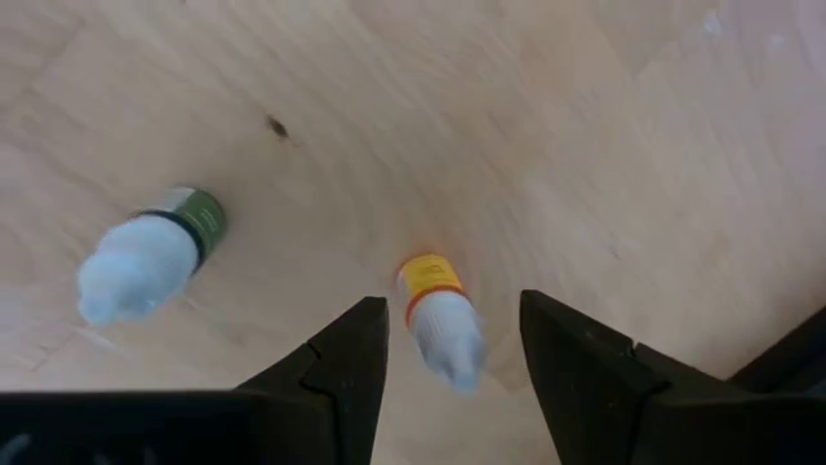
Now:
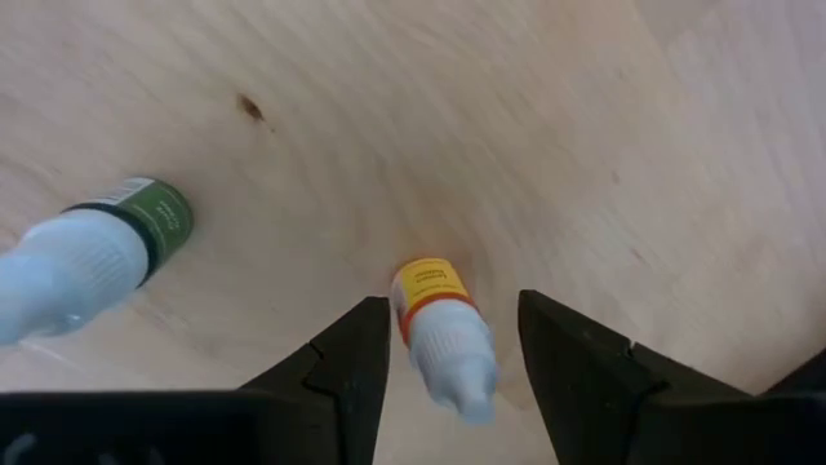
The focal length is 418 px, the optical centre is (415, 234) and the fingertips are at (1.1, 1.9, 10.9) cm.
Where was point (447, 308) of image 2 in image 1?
[444, 298]
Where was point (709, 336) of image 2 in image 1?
[682, 325]
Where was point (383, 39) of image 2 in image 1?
[389, 66]
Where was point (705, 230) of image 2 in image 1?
[674, 232]
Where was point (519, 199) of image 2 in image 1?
[509, 203]
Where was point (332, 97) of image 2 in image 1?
[346, 117]
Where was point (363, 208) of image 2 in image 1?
[372, 212]
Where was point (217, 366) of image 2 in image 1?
[245, 354]
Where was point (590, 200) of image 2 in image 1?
[571, 205]
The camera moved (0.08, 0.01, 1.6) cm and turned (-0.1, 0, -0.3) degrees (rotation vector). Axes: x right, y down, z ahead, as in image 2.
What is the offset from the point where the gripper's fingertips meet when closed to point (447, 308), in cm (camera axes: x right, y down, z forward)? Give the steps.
Match in image 1: (444, 298)
Lens distortion: small, but there's too little parallax to triangulate reliably
Estimated depth ~ 8.7 cm
Right of the camera = (x - centre x) * depth / focal length = (447 - 415) * 8.7 / 418 = 0.7 cm
Down from the camera = (y - centre y) * depth / focal length = (308 - 234) * 8.7 / 418 = 1.5 cm
Offset = (right, down, depth) - fingertips = (0.7, 1.5, 8.7) - (1.1, 1.9, 10.9) = (-0.4, -0.4, -2.2) cm
Between the fingers? maybe
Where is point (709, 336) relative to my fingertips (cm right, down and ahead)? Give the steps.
Match in image 1: (682, 325)
Lens distortion: small
Without the rotation = (682, 325) rotated by (0.1, 0, 0.3) degrees = (681, 326)
Shift in x = 681 - 709 = -28 px
Pixels from centre = 681 - 415 = 266 px
Depth = (focal length * move right - pixels from centre * move ahead) / shift = (418 * 0.08 - 266 * 1.6) / (-28) = (33.44 - 425.6) / (-28) = -392.16 / (-28) = 14.0 cm
Right of the camera ~ 10.0 cm
Down from the camera ~ 3.5 cm
Offset = (right, down, depth) - fingertips = (10.0, 3.5, 14.0) - (1.1, 1.9, 10.9) = (8.9, 1.6, 3.1) cm
Between the fingers? no
